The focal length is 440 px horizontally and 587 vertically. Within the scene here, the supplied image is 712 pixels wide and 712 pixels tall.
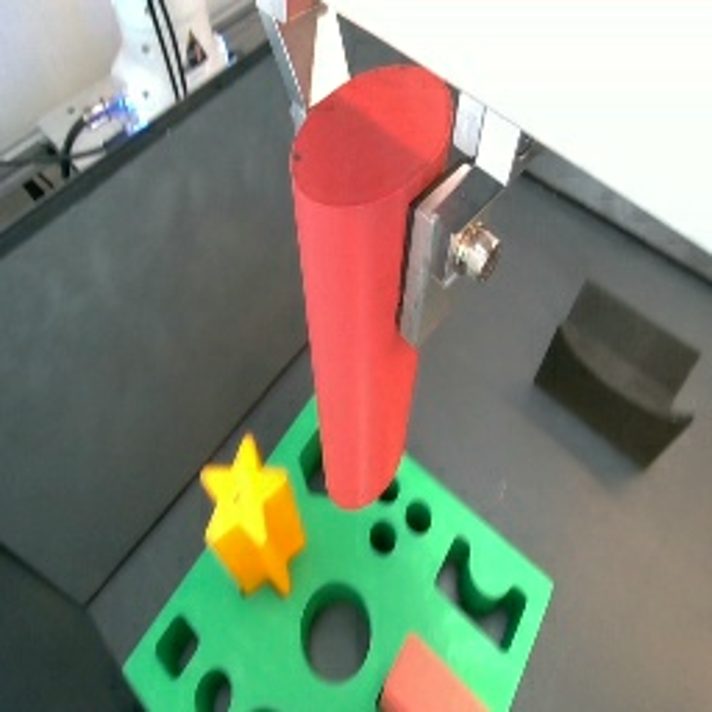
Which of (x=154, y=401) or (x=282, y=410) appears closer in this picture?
(x=154, y=401)

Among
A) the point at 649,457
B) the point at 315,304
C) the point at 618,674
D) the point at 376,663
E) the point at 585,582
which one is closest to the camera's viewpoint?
the point at 315,304

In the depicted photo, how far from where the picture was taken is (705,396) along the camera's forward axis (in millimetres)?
449

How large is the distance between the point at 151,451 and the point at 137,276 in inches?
4.76

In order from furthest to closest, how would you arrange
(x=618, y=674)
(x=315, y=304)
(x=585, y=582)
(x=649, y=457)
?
(x=649, y=457)
(x=585, y=582)
(x=618, y=674)
(x=315, y=304)

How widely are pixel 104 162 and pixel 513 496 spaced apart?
1.430 feet

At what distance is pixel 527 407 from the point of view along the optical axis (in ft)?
1.479

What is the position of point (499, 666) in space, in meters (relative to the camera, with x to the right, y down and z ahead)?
(0.107, 0.163, 0.306)

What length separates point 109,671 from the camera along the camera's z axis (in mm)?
346

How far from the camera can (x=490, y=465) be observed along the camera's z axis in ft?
1.391

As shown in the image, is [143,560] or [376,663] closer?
[376,663]

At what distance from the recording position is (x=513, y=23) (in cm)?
7.2

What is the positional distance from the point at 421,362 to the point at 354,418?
1.037 ft

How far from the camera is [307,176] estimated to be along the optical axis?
0.377 ft

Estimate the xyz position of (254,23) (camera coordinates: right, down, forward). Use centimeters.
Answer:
(-18.2, -49.0, 84.1)

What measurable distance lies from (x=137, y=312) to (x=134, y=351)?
0.026 m

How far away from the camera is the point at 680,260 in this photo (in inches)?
20.37

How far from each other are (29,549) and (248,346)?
8.85 inches

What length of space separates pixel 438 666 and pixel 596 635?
219mm

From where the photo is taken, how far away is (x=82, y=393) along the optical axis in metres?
0.368

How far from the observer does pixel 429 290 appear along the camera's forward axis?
12.3cm

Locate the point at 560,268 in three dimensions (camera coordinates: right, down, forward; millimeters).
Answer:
(261, -84, 532)

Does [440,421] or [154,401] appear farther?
[440,421]
